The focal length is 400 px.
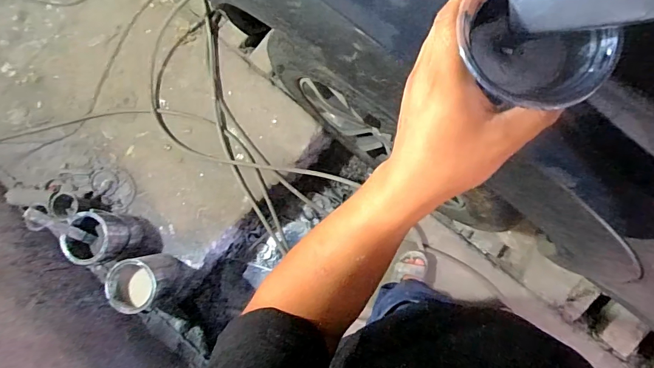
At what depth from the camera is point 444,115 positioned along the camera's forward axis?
241 mm

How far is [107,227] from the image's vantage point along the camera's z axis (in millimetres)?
1307

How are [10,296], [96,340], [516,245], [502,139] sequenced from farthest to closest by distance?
[516,245] > [96,340] > [10,296] > [502,139]

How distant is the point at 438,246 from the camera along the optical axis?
4.584 feet

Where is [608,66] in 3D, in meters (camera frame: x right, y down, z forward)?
(0.158, -0.066, 0.223)

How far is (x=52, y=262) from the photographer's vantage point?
1.318m

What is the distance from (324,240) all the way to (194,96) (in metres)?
1.391

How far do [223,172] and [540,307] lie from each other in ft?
3.906

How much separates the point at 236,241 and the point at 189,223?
0.698 feet

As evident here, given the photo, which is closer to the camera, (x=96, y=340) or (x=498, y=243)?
(x=96, y=340)

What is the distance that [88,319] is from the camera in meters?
1.269

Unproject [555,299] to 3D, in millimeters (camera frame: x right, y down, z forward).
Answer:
(768, 387, 1329)

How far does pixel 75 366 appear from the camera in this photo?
107.6 cm

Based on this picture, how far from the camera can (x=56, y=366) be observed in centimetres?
102.9

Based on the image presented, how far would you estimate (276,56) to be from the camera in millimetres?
931

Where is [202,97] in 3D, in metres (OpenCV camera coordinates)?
(-0.488, -0.340, 1.557)

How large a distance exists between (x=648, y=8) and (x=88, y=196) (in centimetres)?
164.7

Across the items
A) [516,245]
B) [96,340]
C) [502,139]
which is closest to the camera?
[502,139]

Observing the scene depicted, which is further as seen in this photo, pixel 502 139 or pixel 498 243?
pixel 498 243

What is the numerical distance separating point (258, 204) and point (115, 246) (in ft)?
1.671

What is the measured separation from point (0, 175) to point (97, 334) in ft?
2.408

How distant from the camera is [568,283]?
4.355 feet
